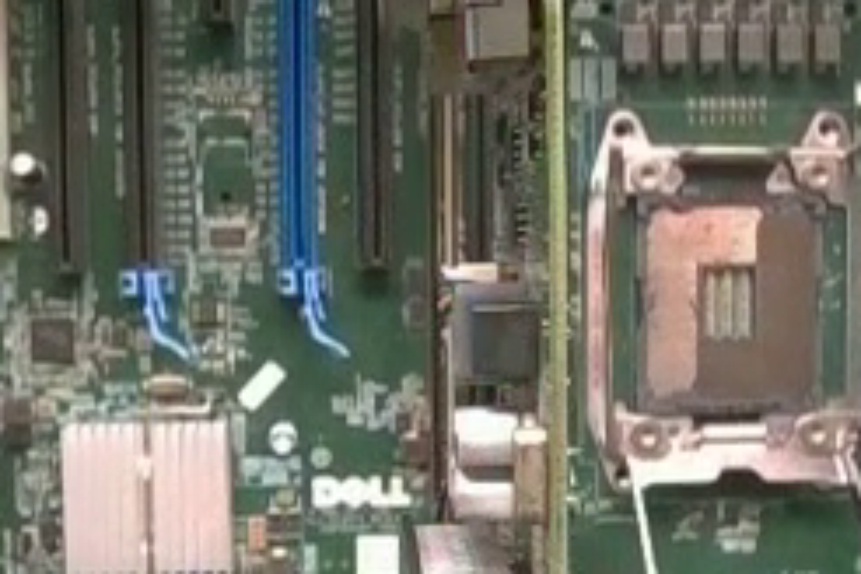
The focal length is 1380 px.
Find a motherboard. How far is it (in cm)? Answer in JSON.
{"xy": [159, 124], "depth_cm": 36.8}
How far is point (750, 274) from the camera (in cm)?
37.4
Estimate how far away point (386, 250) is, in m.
0.37
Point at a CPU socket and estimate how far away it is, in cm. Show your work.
Position in the image: (726, 344)
Edge pixels: (726, 148), (726, 470)
Size in the image = 470 - 148 = 322 px
Actual size ≈ 8.7 cm
Distance from the camera = focal length * actual size / size in the image = 1380 * 8.7 / 322 = 37.3 cm
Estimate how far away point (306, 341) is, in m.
0.37
